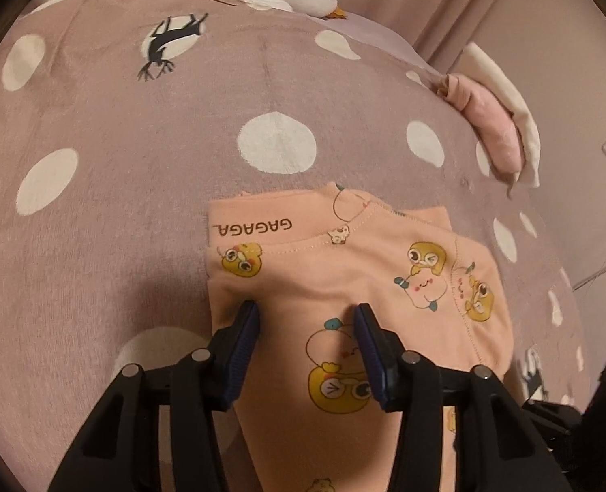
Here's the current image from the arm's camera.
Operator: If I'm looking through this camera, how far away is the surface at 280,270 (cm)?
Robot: Approx. 11.5 cm.
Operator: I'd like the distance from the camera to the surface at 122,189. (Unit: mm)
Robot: Approx. 129 mm.
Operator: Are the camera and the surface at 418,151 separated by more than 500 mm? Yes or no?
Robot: No.
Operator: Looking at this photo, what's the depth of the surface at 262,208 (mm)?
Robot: Approx. 124 mm.
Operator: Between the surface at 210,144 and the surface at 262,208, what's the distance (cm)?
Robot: Approx. 8.7 cm.
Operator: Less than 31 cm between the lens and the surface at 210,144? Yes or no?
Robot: Yes.
